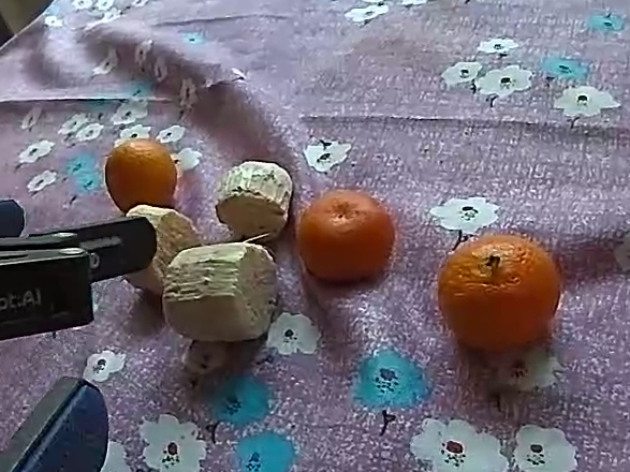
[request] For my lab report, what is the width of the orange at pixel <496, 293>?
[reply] Best guess: 3.7 cm.
